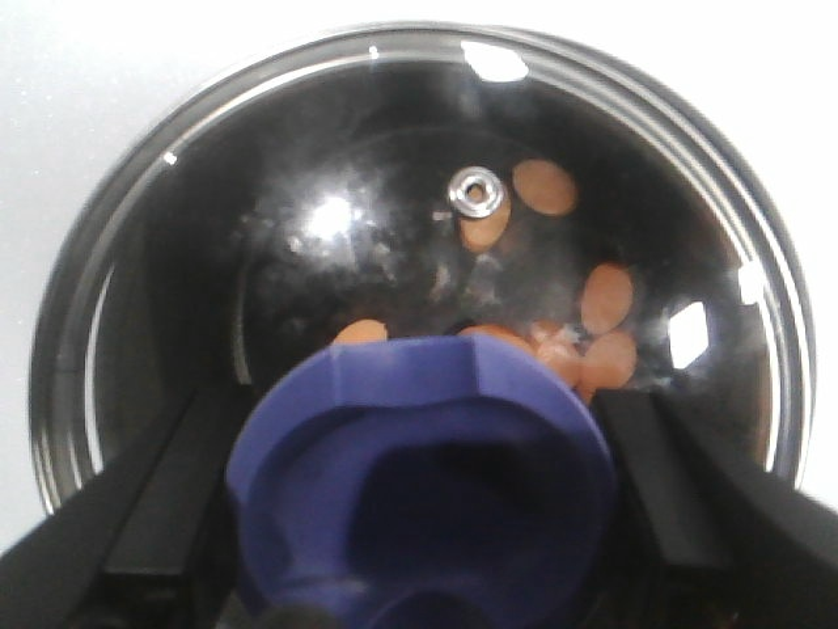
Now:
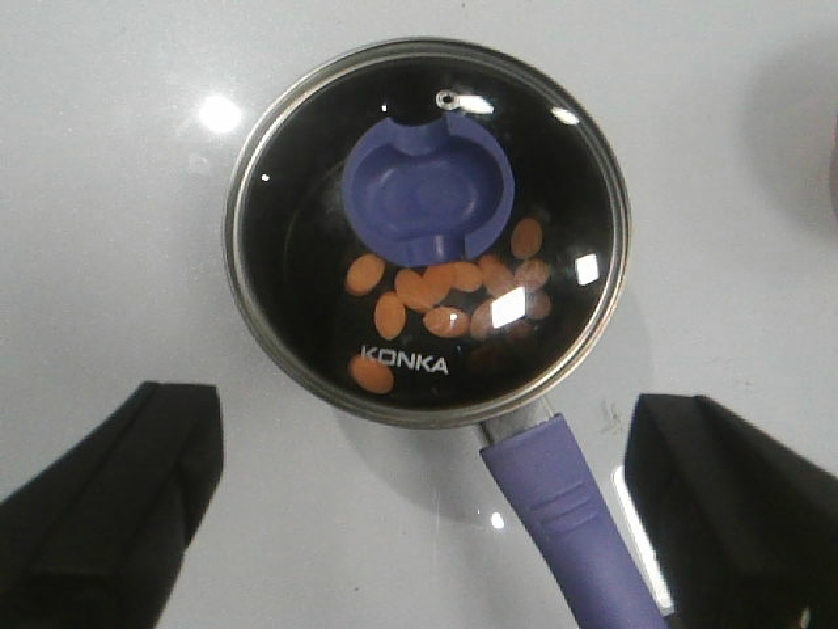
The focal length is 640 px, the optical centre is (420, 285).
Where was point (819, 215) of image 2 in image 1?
out of view
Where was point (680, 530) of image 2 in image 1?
on the gripper
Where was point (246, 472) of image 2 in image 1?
hidden
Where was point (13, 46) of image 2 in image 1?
out of view
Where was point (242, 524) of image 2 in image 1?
out of view
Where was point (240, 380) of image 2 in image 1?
hidden
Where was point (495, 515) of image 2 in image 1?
out of view
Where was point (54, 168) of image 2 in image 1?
out of view
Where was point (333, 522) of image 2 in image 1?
out of view
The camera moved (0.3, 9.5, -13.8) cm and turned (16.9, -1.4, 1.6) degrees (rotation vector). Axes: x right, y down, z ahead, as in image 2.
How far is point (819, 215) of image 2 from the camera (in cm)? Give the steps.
Match in image 1: out of view, so can't triangulate
Estimated depth ~ 36.4 cm
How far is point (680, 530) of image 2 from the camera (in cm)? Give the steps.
Match in image 1: it moves with the camera, so can't triangulate
Estimated depth ~ 8.6 cm
